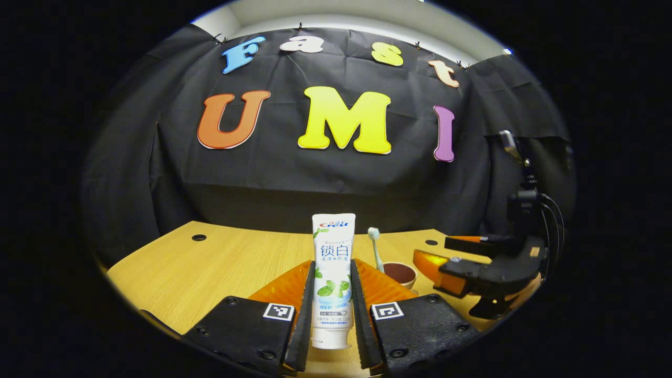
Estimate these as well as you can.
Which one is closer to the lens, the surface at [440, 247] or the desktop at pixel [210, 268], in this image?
desktop at pixel [210, 268]
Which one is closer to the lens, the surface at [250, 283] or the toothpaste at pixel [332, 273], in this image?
toothpaste at pixel [332, 273]
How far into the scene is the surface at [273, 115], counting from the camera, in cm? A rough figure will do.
50
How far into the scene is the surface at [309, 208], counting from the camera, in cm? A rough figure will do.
57
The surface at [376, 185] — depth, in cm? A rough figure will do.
60
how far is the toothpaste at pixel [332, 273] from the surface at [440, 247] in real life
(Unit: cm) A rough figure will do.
55
